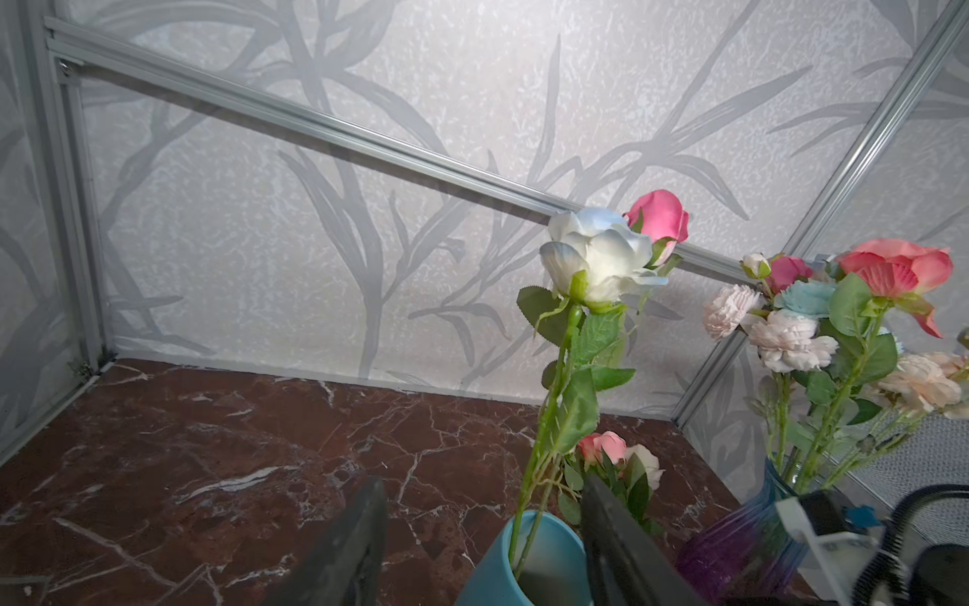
Vertical direction in the photo, the teal vase at column 545, row 561 to the pink rose at column 658, row 223: up.
The sideways direction that takes the gripper away from the pink rose at column 658, row 223 is left.
Horizontally, the teal vase at column 545, row 561 falls on this side of the gripper in the photo: right
